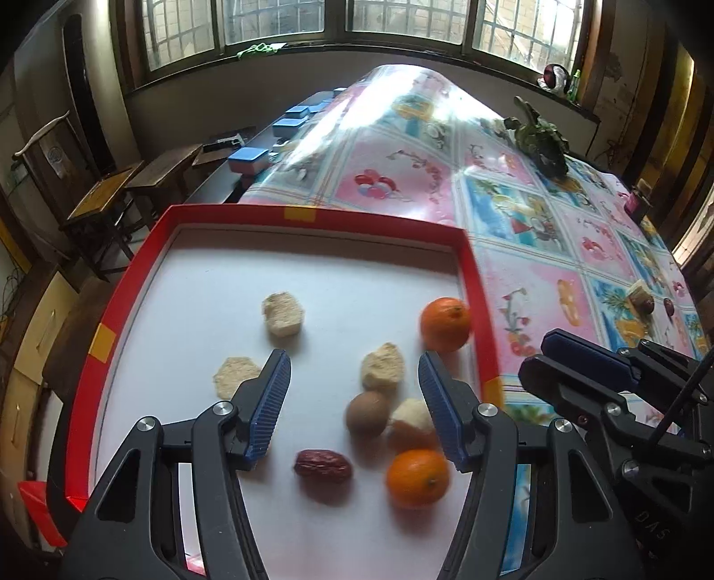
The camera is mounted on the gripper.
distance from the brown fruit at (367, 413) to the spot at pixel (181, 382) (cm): 12.0
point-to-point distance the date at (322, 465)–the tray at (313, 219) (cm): 17.6
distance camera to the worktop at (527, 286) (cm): 21.7
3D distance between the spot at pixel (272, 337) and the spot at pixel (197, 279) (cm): 8.4
